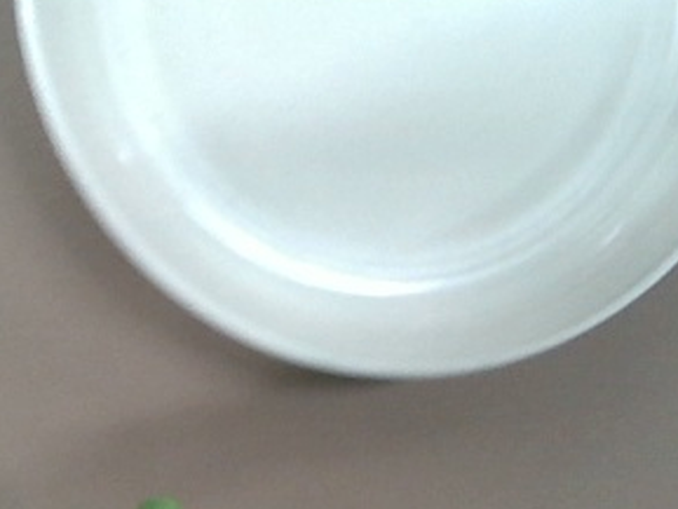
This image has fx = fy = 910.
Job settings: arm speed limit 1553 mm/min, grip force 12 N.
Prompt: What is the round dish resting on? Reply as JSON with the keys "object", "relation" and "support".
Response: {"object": "white plate", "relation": "on", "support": "brownish-grey surface"}

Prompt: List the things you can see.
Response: A white plate, a brownish-grey surface and a small part of a green object.

Prompt: How far into the scene is point column 141, row 404, counting from the camera?
Response: 0.25 metres, roughly.

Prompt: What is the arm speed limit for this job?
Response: 1553 mm/min

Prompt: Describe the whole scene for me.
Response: A round white plate with a raised rim sits on a plain brownish-grey surface, and nothing can be seen on the part of it in view. The plate is cut off by the top and right edges of the photo. A small bit of something green pokes in at the bottom edge, and the picture is a little blurry.

